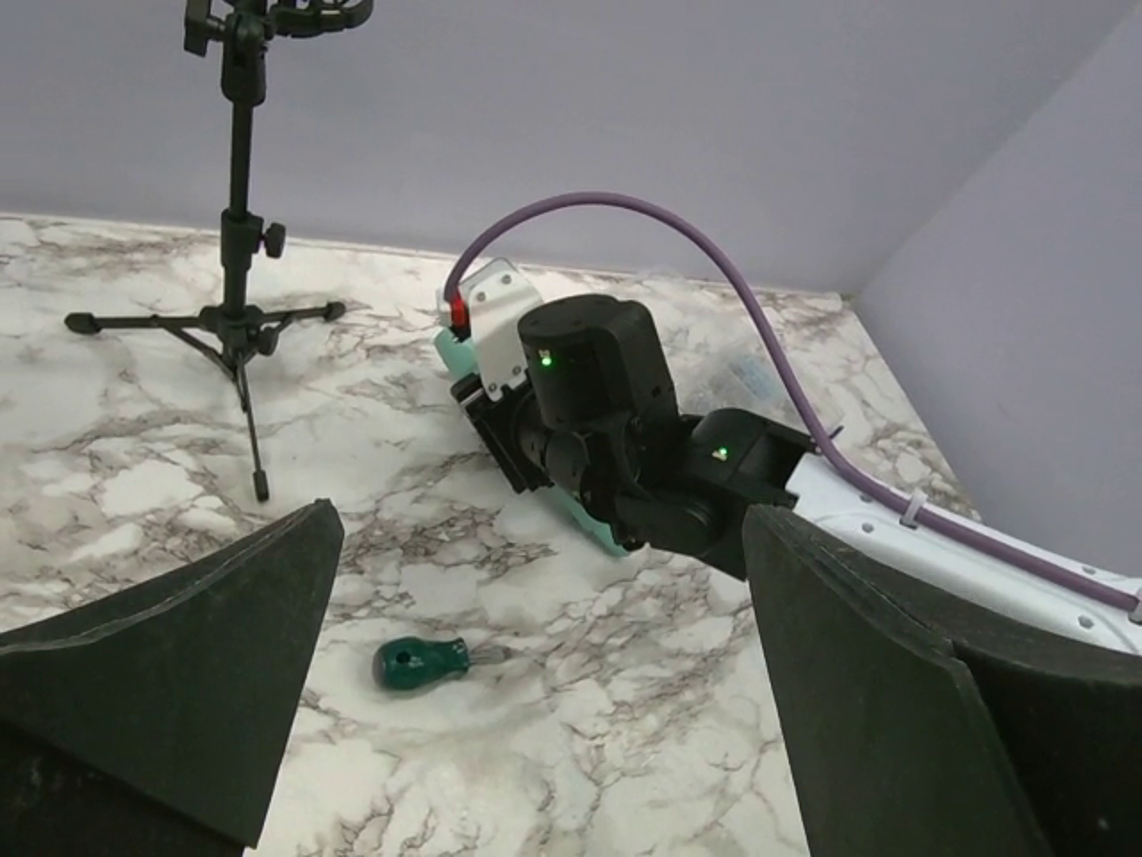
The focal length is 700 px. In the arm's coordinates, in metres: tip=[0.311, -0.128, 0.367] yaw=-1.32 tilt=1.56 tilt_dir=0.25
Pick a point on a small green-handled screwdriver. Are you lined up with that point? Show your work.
Small green-handled screwdriver: at (411, 661)
Where the gripper would land, going straight down: (333, 824)
Gap right in the image: about 0.025 m
Gap up in the image: about 0.088 m
Image right, in the arm's axes = (cos(yaw), sin(yaw)) = (cos(-1.32), sin(-1.32)) = (0.248, -0.969)
Image up, in the arm's axes = (-sin(yaw), cos(yaw)) = (0.969, 0.248)
Move = gap right * image right + gap up * image up = 0.025 * (0.248, -0.969) + 0.088 * (0.969, 0.248) = (0.091, -0.002) m
New position = tip + move = (0.311, -0.128) + (0.091, -0.002) = (0.402, -0.130) m
Length of the move = sqrt(0.091^2 + (-0.002)^2) = 0.091 m
Lined up (within 0.02 m)? 0.091 >= 0.02, so no
